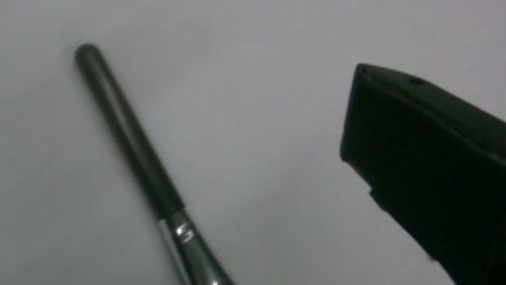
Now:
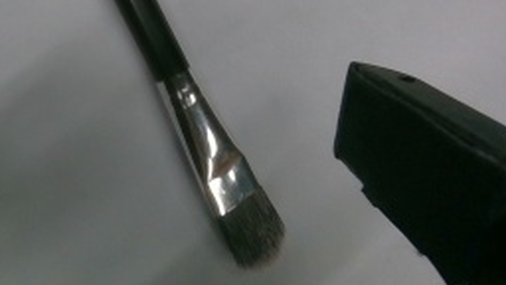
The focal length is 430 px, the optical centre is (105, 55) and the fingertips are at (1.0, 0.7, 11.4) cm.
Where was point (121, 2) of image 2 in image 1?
[126, 152]
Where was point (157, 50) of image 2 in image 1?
[157, 191]
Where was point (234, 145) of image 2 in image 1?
[231, 281]
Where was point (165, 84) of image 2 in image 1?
[165, 221]
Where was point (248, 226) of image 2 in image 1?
out of view
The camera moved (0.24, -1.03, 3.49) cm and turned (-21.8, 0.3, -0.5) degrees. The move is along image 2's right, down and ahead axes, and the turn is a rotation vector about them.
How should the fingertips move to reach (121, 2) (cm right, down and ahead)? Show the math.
Same point in image 1: (126, 152)
Lens distortion: small
Corrected for the turn = (126, 152) rotated by (21.8, -0.3, 0.5) degrees = (123, -14)
Parallax in y = -14 - 2 = -16 px
Pixels from centre = -14 - 55 = -69 px
Depth = (focal length × move down - pixels from centre × move ahead) / parallax = (430 × (-1.03) - (-69) × 3.49) / (-16) = (-442.9 - (-240.81)) / (-16) = -202.09 / (-16) = 12.6 cm
Right of the camera = (x - centre x) × depth / focal length = (121 - 105) × 12.6 / 430 = 0.5 cm
Down from the camera = (y - centre y) × depth / focal length = (2 - 55) × 12.6 / 430 = -1.6 cm
From the fingertips = (right, down, depth) - fingertips = (0.5, -1.6, 12.6) - (1.0, 0.7, 11.4) = (-0.5, -2.3, 1.2) cm
Between the fingers? no
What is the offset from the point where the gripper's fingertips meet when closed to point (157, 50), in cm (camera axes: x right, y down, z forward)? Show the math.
Same point in image 1: (157, 191)
Lens distortion: small
Corrected for the turn = (157, 191) rotated by (21.8, -0.3, 0.5) degrees = (152, 23)
Parallax in y = 23 - 50 = -27 px
Pixels from centre = 23 - 55 = -32 px
Depth = (focal length × move down - pixels from centre × move ahead) / parallax = (430 × (-1.03) - (-32) × 3.49) / (-27) = (-442.9 - (-111.68)) / (-27) = -331.22 / (-27) = 12.3 cm
Right of the camera = (x - centre x) × depth / focal length = (157 - 105) × 12.3 / 430 = 1.5 cm
Down from the camera = (y - centre y) × depth / focal length = (50 - 55) × 12.3 / 430 = -0.1 cm
From the fingertips = (right, down, depth) - fingertips = (1.5, -0.1, 12.3) - (1.0, 0.7, 11.4) = (0.5, -0.8, 0.9) cm
Between the fingers? maybe
